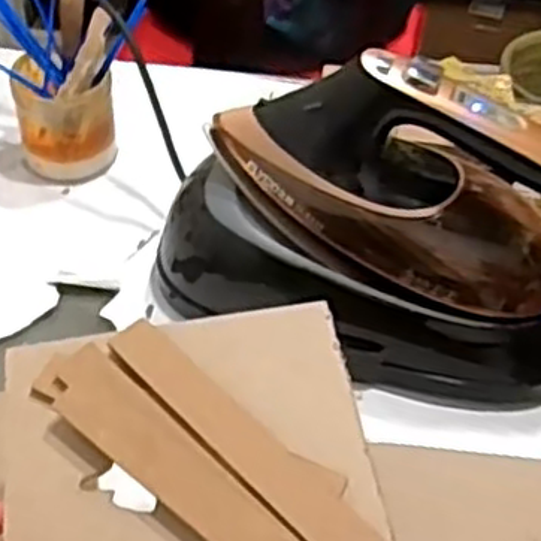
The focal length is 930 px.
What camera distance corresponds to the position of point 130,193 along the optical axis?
77.6cm

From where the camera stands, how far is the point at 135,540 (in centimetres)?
41.3

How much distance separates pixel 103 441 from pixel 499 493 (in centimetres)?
21.7

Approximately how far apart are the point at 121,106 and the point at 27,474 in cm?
48.4

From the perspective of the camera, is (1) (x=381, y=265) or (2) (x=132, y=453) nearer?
(2) (x=132, y=453)

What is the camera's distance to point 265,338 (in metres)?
0.478

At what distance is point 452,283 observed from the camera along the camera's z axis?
607 millimetres

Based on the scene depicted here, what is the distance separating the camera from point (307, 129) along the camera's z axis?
1.966ft

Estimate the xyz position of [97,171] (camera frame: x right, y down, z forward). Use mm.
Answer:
(-149, -86, 794)

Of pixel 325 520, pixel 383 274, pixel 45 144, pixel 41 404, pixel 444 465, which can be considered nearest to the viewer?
pixel 325 520

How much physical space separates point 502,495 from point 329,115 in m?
0.246

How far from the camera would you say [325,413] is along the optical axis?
0.450 m

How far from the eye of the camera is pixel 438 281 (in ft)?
1.983

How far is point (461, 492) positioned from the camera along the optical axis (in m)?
0.509

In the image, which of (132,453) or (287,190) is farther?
(287,190)

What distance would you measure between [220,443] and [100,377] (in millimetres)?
67

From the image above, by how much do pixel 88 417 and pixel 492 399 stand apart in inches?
12.38

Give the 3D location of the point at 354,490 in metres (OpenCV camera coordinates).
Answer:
(0.037, 0.098, 0.423)

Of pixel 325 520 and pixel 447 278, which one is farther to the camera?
pixel 447 278

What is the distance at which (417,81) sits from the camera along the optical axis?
564 millimetres

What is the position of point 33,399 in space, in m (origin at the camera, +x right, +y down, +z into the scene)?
(-0.117, 0.064, 0.457)

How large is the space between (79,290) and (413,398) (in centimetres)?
25.7

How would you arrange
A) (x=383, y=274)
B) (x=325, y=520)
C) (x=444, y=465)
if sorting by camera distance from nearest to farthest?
1. (x=325, y=520)
2. (x=444, y=465)
3. (x=383, y=274)
